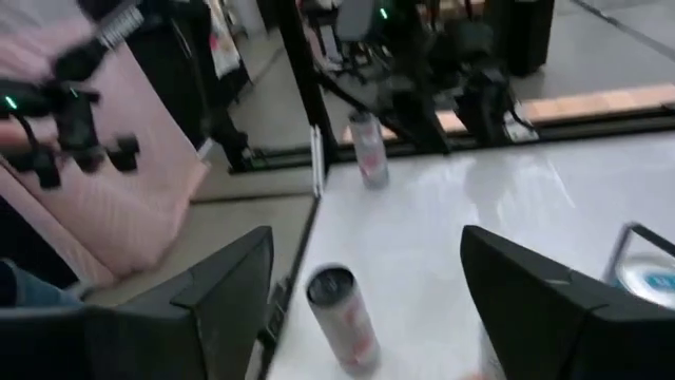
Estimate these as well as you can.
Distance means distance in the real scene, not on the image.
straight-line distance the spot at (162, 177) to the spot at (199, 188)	359 mm
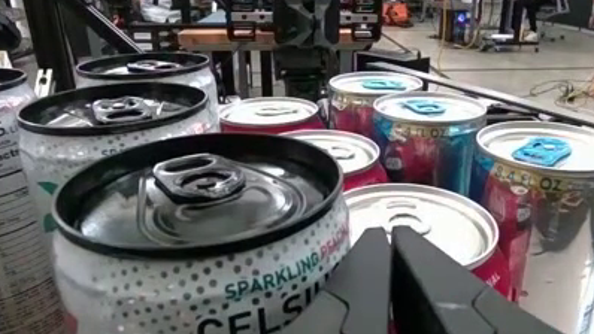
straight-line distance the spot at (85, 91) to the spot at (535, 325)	161 mm
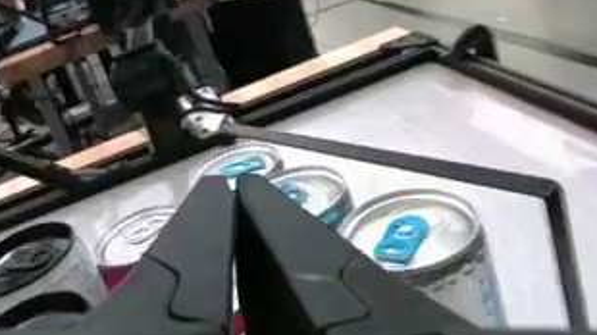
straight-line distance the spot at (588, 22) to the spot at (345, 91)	2565 mm
